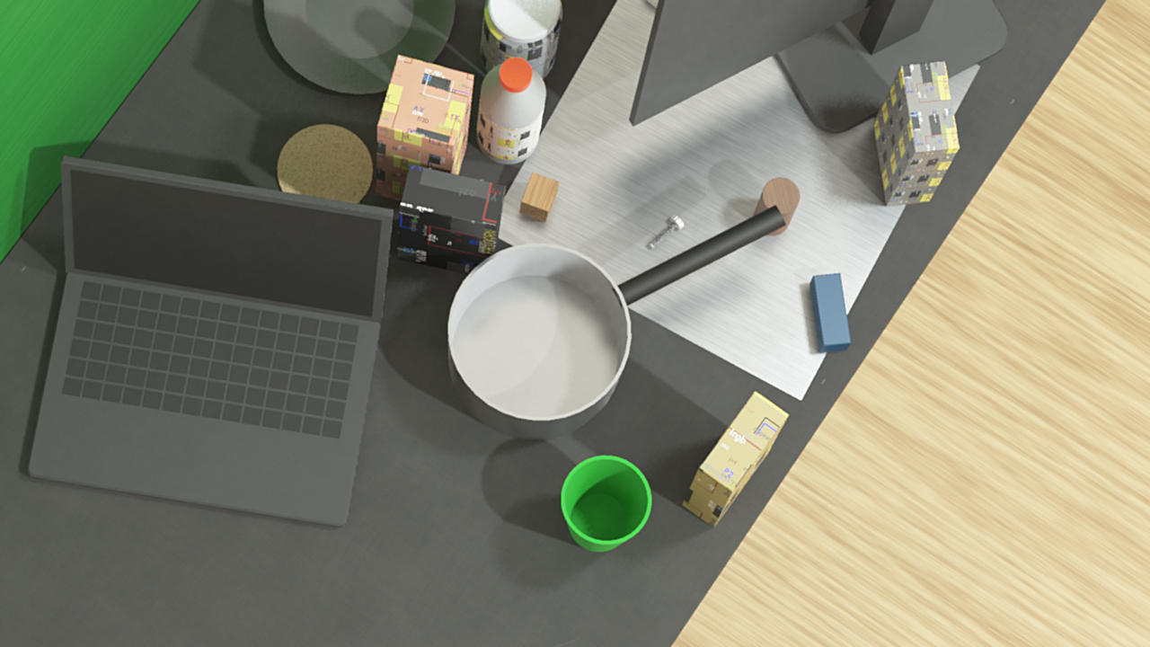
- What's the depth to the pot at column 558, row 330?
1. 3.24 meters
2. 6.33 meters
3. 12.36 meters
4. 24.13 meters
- 1
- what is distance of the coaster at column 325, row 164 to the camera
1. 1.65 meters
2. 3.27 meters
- 2
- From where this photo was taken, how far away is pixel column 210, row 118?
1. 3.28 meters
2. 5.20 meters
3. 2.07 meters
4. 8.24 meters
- 1
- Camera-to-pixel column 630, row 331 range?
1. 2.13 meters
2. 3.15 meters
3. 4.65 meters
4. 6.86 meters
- 2
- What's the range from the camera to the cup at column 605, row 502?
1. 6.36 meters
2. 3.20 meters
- 2
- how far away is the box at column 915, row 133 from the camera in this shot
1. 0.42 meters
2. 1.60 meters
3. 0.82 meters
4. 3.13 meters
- 4
